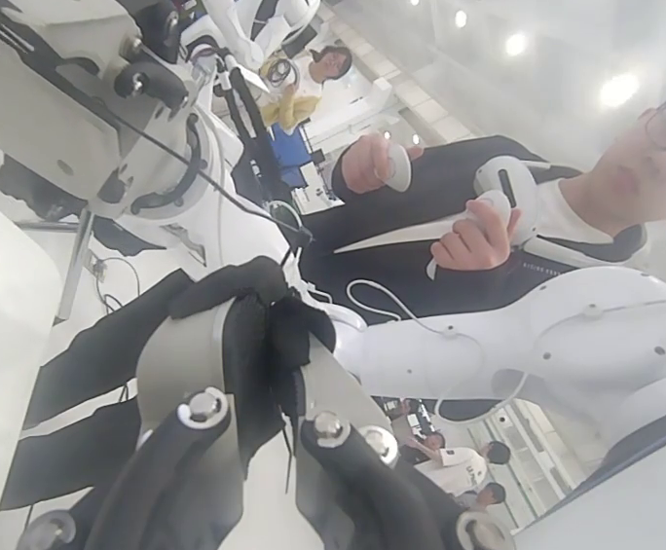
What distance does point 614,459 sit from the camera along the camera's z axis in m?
0.327

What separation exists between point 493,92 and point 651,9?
6.342 feet

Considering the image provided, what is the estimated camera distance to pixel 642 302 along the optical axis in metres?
0.373

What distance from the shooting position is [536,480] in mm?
4957

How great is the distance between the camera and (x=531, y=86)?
5.553m

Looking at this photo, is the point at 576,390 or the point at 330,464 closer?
the point at 330,464

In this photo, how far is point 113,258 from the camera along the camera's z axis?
1.908 meters

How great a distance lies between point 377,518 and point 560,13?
576.6cm

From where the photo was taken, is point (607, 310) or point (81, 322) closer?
point (607, 310)

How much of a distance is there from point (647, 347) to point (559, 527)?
6.17 inches

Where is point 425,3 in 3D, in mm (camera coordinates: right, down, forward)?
(1096, -3454, 6192)

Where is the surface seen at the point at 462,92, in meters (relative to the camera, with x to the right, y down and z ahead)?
(1.564, -2.276, 6.093)

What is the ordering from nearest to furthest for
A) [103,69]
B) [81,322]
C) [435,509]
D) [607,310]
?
[435,509]
[103,69]
[607,310]
[81,322]

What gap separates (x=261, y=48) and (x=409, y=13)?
515.5cm

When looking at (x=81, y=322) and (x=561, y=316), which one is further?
(x=81, y=322)

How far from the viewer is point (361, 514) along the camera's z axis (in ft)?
0.252

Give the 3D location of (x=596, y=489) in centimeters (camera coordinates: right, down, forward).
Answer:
(16.6, 14.1, 29.4)

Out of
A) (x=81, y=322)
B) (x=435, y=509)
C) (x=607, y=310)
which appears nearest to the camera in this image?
(x=435, y=509)

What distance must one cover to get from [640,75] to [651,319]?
4939 mm

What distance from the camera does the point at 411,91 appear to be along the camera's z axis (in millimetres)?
6104

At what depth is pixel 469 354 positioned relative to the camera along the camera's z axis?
42.7cm

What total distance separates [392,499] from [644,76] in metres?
5.267

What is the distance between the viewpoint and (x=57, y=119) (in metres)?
0.104
